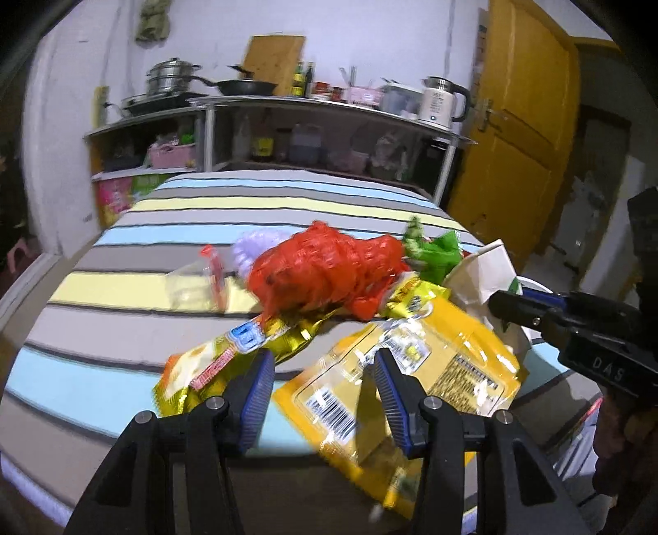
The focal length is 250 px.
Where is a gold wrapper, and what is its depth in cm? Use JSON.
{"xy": [197, 374], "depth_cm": 10.6}
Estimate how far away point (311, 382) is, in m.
0.13
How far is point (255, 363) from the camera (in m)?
0.10
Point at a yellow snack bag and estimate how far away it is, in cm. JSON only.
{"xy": [460, 363], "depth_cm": 12.7}
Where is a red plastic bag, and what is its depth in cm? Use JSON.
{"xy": [320, 268], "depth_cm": 13.3}
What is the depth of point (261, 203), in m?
0.34
